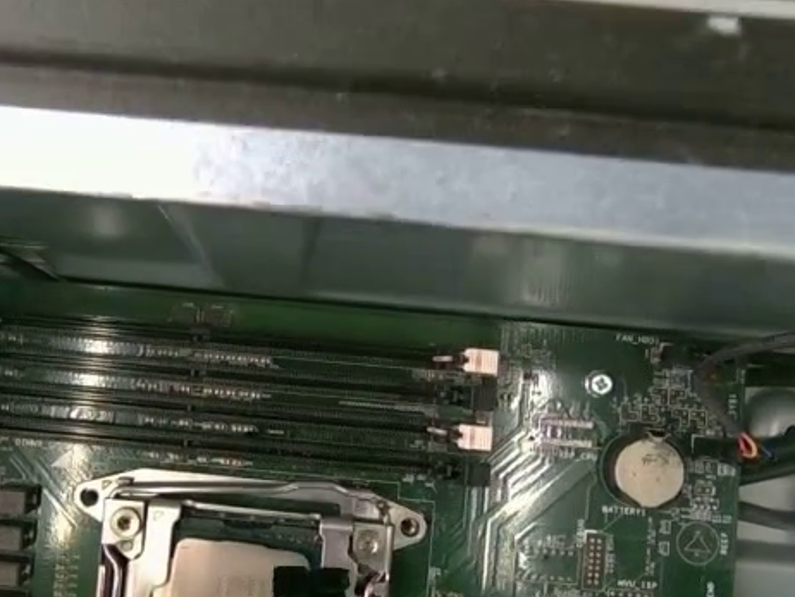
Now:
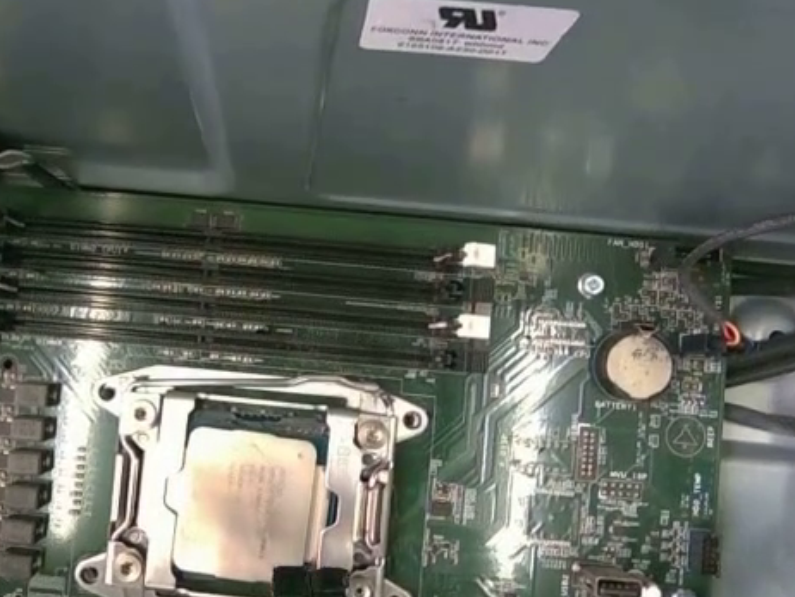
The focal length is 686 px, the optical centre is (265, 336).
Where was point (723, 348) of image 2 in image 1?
[738, 458]
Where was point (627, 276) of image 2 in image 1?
[636, 374]
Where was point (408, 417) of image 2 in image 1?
[406, 523]
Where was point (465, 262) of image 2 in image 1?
[466, 367]
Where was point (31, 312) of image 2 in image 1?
[10, 412]
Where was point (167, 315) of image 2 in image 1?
[153, 416]
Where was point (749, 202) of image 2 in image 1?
[769, 315]
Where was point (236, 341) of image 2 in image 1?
[225, 443]
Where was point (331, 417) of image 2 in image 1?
[324, 526]
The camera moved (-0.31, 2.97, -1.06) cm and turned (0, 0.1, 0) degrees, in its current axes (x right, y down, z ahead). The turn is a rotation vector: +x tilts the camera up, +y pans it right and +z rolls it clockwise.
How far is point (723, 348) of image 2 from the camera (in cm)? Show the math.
Match in image 1: (738, 458)
Lens distortion: small
With the camera's turn undone = (738, 458) rotated by (0, -0.1, 0) degrees = (736, 458)
Disparity in y = 458 - 348 = 110 px
Pixels from centre = 458 - 336 = 122 px
Depth = (focal length * move down - pixels from centre * move ahead) / disparity = (686 * 2.97 - 122 * (-1.06)) / 110 = (2037.42 - (-129.32)) / 110 = 2166.74 / 110 = 19.7 cm
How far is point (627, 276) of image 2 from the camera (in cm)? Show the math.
Match in image 1: (636, 374)
Lens distortion: small
With the camera's turn undone = (636, 374) rotated by (0, -0.1, 0) degrees = (634, 374)
Disparity in y = 374 - 276 = 98 px
Pixels from centre = 374 - 336 = 38 px
Depth = (focal length * move down - pixels from centre * move ahead) / disparity = (686 * 2.97 - 38 * (-1.06)) / 98 = (2037.42 - (-40.28)) / 98 = 2077.7 / 98 = 21.2 cm
